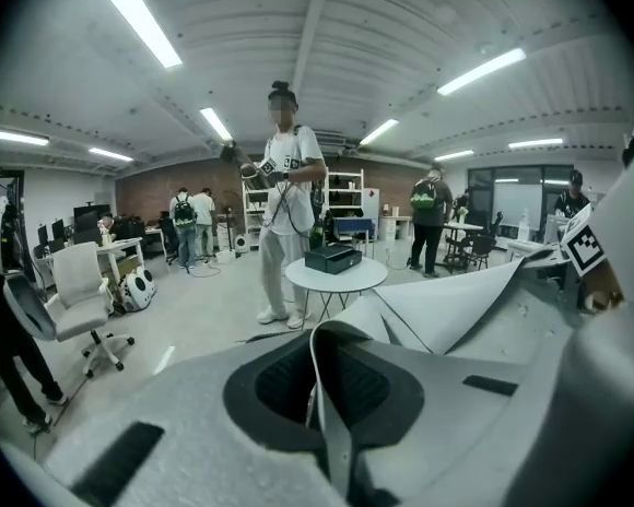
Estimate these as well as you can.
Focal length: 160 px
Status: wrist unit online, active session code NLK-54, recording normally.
Operator: So how far away from us is the white shirt at column 284, row 211 in this picture? Report lengths in feet. Digits only.
Robot: 3.2
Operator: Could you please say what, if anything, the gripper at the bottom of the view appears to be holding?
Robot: It doesn't appear to hold any object
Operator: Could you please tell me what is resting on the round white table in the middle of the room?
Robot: A dark green box
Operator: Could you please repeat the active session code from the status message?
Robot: NLK-54
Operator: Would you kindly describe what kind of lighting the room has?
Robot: Bright, tube-shaped ceiling lights
